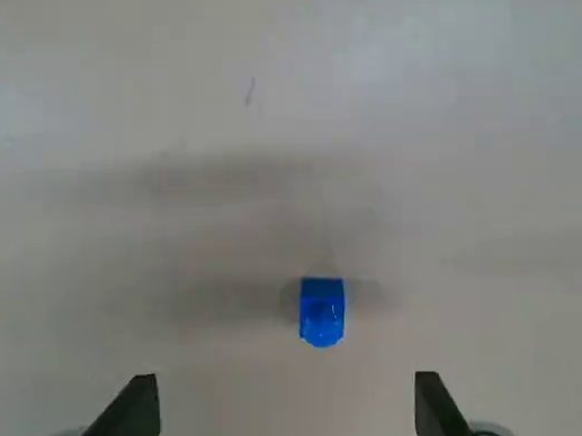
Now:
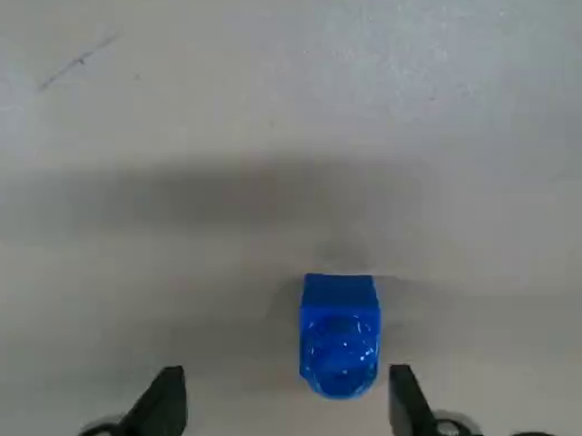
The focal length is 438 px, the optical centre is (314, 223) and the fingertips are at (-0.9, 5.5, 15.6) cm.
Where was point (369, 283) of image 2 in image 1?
[339, 285]
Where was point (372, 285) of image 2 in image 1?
[342, 287]
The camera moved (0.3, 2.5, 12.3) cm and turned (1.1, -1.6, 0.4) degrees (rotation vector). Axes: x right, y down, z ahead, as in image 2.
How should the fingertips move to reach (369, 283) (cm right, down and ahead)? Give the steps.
In image 1: (339, 285)
Lens distortion: small
With the camera's turn undone = (339, 285) rotated by (-1.1, 1.6, -0.4) degrees = (352, 294)
Disparity in x = 352 − 369 = -17 px
Pixels from centre = 352 − 314 = 38 px
Depth = (focal length × move right − pixels from centre × move ahead) / disparity = (438 × 0.3 − 38 × 12.3) / (-17) = (131.4 − 467.4) / (-17) = -336 / (-17) = 19.8 cm
Right of the camera = (x − centre x) × depth / focal length = (369 − 314) × 19.8 / 438 = 2.5 cm
Down from the camera = (y − centre y) × depth / focal length = (283 − 223) × 19.8 / 438 = 2.7 cm
Offset = (right, down, depth) − fingertips = (2.5, 2.7, 19.8) − (-0.9, 5.5, 15.6) = (3.4, -2.8, 4.2) cm
Between the fingers? no
